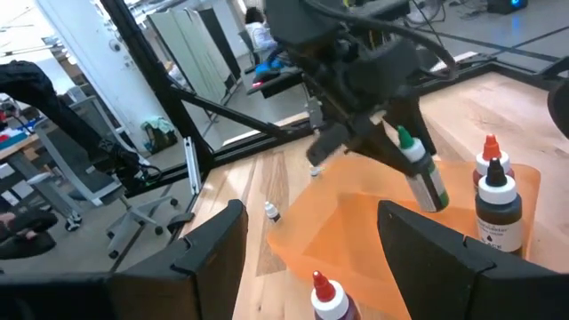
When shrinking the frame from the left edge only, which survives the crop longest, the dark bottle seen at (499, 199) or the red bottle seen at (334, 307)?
the dark bottle
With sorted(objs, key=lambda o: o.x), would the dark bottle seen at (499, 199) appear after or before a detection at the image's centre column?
after
